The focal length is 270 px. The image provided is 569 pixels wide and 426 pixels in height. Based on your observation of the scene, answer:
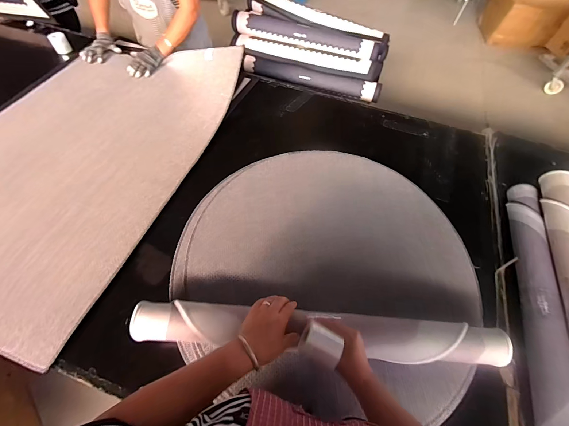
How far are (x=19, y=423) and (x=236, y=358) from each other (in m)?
1.255

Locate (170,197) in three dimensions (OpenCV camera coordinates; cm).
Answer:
(-36.1, -4.8, 84.7)

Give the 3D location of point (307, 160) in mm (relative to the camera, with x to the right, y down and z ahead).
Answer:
(79, -181, 916)

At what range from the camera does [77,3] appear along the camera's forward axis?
5.712 ft

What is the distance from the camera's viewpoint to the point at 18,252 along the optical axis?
74.2cm

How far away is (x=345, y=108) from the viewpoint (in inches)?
44.46

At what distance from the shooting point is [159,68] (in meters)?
1.194

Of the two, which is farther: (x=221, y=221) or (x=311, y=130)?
(x=311, y=130)

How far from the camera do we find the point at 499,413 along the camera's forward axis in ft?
1.958

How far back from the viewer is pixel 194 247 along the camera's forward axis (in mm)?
735

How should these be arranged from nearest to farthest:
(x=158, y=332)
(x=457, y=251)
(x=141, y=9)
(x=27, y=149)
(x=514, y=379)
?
(x=158, y=332) → (x=514, y=379) → (x=457, y=251) → (x=27, y=149) → (x=141, y=9)

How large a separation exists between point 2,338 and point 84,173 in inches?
19.65

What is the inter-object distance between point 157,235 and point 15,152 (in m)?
0.658

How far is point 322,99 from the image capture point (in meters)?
1.155

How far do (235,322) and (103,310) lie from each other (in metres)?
0.359

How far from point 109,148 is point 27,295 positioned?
50.5 centimetres

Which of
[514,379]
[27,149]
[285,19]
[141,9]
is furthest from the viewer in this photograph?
[285,19]

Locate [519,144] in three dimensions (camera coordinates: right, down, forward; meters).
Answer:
(1.050, -0.309, 1.203)

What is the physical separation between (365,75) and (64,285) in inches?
58.93

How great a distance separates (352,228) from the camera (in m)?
0.819

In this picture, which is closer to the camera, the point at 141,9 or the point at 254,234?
the point at 254,234

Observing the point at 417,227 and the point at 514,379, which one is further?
the point at 417,227

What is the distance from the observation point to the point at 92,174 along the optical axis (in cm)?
88.6
